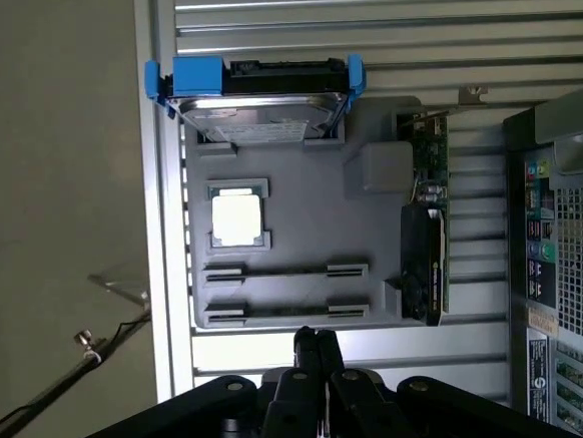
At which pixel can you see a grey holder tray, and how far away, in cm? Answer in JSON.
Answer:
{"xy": [306, 223], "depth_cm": 36.0}

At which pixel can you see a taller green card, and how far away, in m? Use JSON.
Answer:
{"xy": [430, 213], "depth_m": 0.297}

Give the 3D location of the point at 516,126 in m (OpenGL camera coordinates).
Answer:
(0.192, 0.079, -0.340)

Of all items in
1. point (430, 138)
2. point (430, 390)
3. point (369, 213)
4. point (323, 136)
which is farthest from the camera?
point (369, 213)

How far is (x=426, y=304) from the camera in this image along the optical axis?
0.970 ft

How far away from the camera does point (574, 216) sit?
29.5 cm

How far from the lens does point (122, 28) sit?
3.970 feet

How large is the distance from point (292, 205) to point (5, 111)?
128.8 cm

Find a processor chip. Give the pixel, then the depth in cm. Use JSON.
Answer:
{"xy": [237, 217], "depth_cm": 34.6}

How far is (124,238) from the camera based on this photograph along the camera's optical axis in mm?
1215

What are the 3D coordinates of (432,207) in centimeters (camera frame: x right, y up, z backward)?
(10.6, 0.8, -29.9)

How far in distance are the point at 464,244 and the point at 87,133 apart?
1.20m

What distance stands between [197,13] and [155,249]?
223 millimetres

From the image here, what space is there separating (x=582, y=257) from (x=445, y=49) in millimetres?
214

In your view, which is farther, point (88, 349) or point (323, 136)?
point (88, 349)

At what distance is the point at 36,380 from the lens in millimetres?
1226

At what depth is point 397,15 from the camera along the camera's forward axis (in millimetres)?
369

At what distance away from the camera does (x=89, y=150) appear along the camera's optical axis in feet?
3.99

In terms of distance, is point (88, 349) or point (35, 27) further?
point (35, 27)

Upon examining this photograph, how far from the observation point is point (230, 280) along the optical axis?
341 millimetres
